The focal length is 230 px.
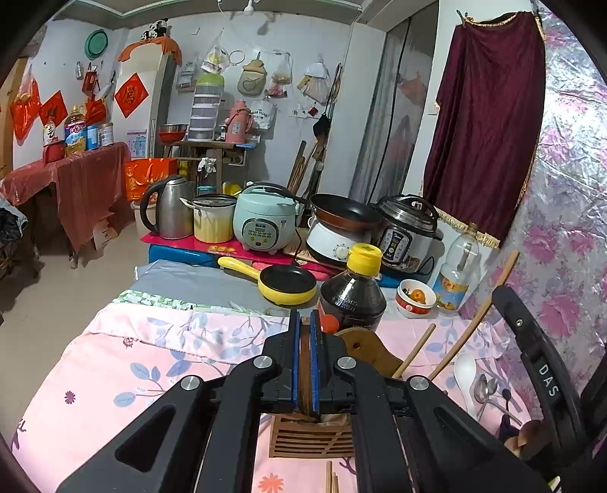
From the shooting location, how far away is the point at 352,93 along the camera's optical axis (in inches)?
63.84

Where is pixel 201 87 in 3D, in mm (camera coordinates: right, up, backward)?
(-810, 1336, -1337)

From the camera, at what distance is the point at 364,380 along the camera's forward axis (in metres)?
0.066

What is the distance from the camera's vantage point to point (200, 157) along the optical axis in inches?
64.93

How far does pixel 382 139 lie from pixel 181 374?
2.195m

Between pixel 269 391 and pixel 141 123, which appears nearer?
pixel 269 391

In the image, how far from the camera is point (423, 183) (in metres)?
0.870

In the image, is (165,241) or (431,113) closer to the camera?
(165,241)

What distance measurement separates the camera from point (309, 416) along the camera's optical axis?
0.186m

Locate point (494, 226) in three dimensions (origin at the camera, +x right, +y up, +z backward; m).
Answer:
(0.526, 0.087, -0.485)

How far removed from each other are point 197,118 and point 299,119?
2.992 ft

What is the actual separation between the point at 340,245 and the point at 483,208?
0.510 metres

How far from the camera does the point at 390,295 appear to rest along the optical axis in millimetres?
675

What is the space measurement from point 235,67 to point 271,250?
1950 mm

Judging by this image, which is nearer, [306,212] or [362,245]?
[362,245]

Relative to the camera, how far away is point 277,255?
787mm

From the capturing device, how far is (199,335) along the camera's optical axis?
0.393 metres

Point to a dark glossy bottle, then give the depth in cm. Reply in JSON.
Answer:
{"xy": [352, 296], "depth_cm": 22.8}
